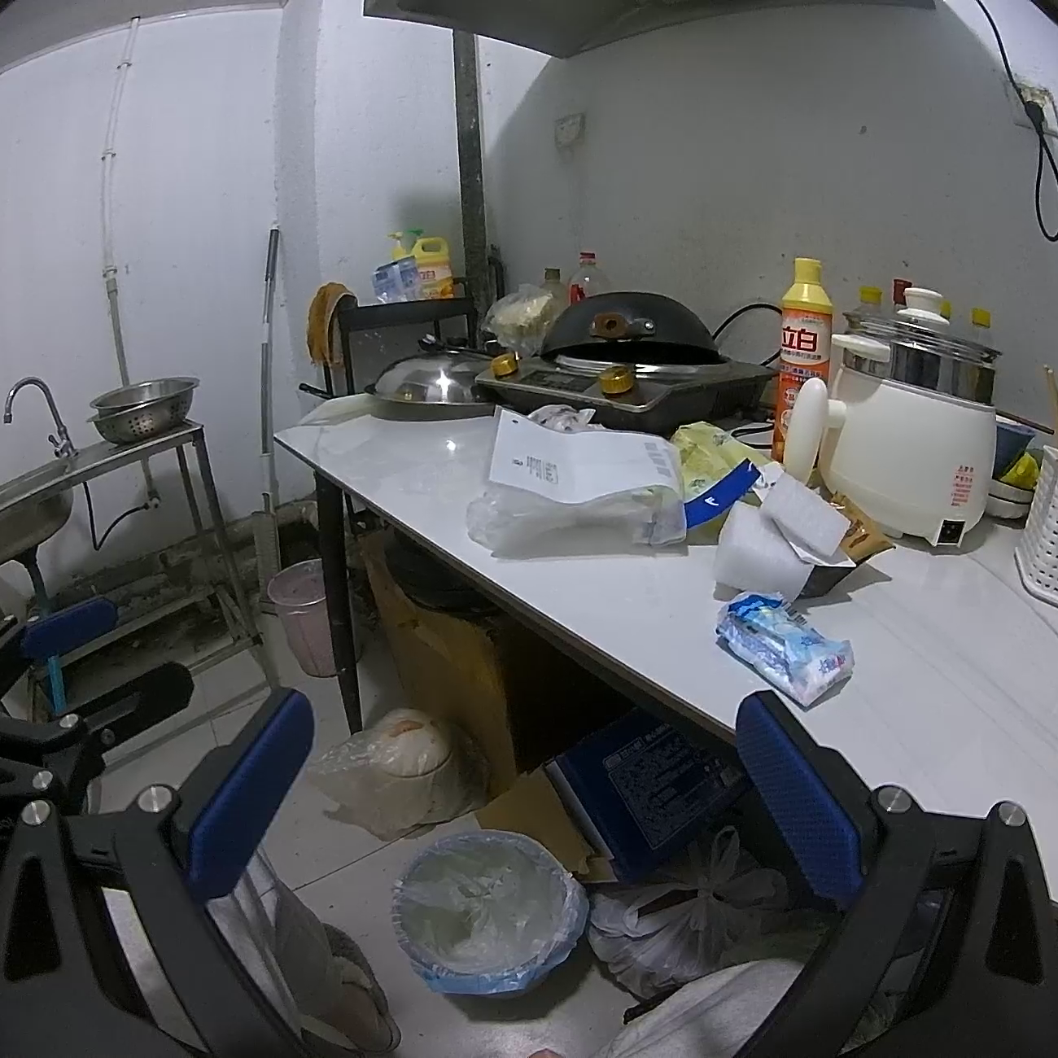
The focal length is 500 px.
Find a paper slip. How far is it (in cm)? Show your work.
Position in the image: (566, 468)
Edges: (494, 449), (679, 482)
Apparent size = sqrt((679 - 494)^2 + (482 - 449)^2) = 188 px
Real size: about 13.7 cm
Depth = focal length * real size / apparent size = 500 * 13.7 / 188 = 36.4 cm
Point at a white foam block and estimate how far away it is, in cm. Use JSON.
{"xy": [792, 504], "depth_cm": 28.3}
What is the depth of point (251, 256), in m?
1.238
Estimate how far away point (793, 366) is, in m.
0.407
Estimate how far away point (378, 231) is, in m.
1.111
